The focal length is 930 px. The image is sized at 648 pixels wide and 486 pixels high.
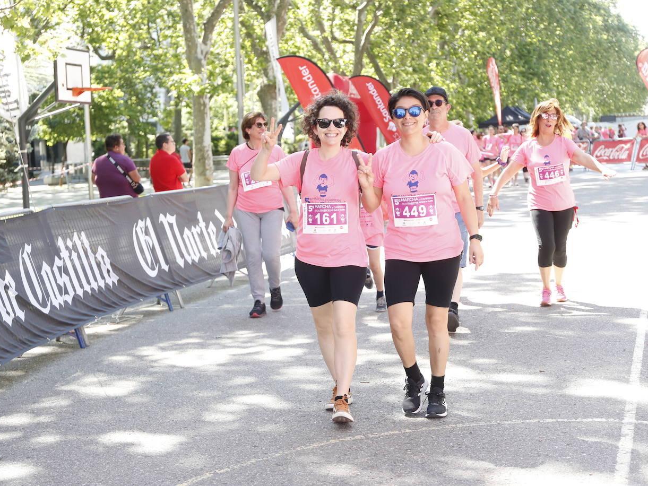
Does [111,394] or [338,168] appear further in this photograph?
[111,394]

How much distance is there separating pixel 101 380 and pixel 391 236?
2624mm

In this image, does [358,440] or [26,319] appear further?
[26,319]

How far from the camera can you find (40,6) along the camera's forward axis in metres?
15.6

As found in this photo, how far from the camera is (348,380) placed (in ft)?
17.2

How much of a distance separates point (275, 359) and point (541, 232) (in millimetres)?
3022

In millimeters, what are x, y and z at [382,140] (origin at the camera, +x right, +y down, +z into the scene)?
(3553, -6161, 56025)

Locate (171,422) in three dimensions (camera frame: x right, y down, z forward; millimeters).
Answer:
(-907, 1066, 5521)

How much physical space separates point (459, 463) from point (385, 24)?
2837 centimetres

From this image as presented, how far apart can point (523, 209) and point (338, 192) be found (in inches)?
610

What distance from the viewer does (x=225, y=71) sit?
2661 centimetres

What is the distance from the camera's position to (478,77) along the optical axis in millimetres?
40983

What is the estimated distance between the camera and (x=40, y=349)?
7.97 meters

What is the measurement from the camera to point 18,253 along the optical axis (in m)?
7.18

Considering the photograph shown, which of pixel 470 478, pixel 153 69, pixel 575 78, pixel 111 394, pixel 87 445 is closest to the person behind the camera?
pixel 470 478

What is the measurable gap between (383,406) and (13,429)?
2.22 meters

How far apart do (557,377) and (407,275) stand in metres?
1.55

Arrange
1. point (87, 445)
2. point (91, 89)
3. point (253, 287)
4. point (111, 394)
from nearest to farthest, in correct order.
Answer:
point (87, 445) < point (111, 394) < point (253, 287) < point (91, 89)

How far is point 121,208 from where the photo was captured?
29.9 feet

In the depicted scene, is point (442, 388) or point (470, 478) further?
point (442, 388)

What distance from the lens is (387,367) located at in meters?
6.67

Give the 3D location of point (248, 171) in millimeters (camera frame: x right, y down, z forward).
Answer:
(-706, -673, 8691)

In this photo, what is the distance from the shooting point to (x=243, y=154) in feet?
28.3
